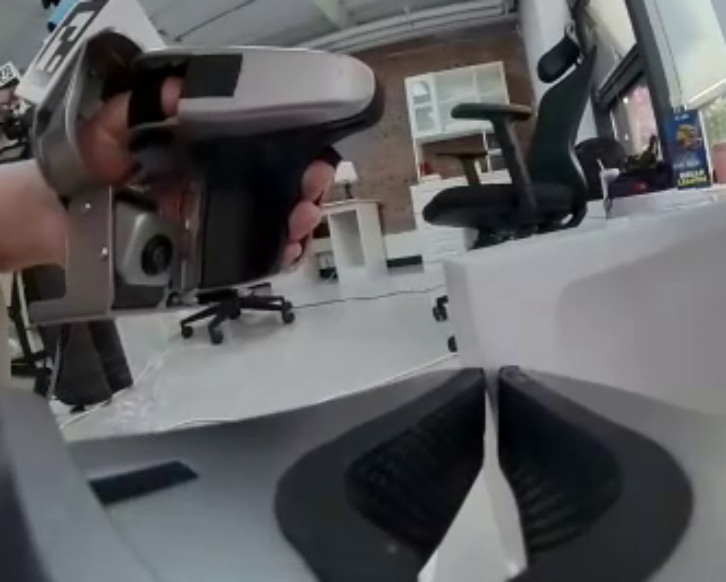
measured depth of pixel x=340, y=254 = 3347 mm
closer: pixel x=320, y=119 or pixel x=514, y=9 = pixel x=320, y=119
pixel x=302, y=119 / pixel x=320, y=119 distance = 7 mm
